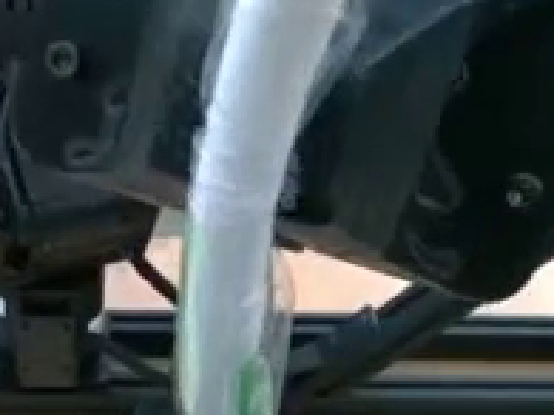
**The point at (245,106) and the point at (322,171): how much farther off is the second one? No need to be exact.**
Roughly 5 centimetres.

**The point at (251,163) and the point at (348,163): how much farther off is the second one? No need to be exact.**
Roughly 4 centimetres.

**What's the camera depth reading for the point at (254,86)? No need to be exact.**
Roughly 7 centimetres.

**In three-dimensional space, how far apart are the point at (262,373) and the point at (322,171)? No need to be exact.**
Roughly 4 centimetres.

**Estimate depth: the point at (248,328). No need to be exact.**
Roughly 8 centimetres.

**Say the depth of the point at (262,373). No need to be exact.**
Roughly 9 centimetres.

